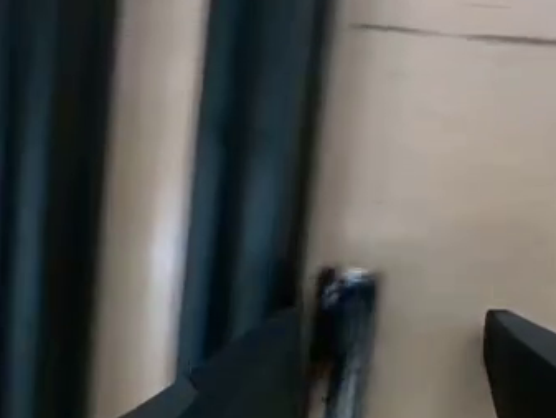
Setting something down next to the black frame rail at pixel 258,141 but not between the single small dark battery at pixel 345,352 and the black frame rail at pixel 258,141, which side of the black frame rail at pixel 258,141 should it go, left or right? left
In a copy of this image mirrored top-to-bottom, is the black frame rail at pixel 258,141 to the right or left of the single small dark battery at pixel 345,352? left
